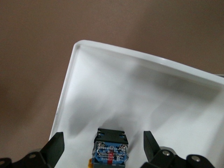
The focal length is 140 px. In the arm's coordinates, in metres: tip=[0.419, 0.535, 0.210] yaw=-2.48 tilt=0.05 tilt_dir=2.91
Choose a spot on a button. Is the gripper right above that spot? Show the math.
Button: at (110, 148)
Where the gripper would land: (104, 133)
Error right in the picture ≈ 0.007 m
Error up in the picture ≈ -0.011 m
Picture right, in the arm's axes = (cos(yaw), sin(yaw)) = (cos(-2.48), sin(-2.48)) = (-0.789, -0.614)
Picture up, in the arm's axes = (-sin(yaw), cos(yaw)) = (0.614, -0.789)
Move = error right × picture right + error up × picture up = 0.007 × (-0.789, -0.614) + (-0.011) × (0.614, -0.789) = (-0.012, 0.004) m
Target = tip + move = (0.419, 0.535) + (-0.012, 0.004) = (0.407, 0.539) m
Length of the move = √((-0.012)² + 0.004²) = 0.013 m
Lined up (within 0.02 m)? 0.013 < 0.02, so yes
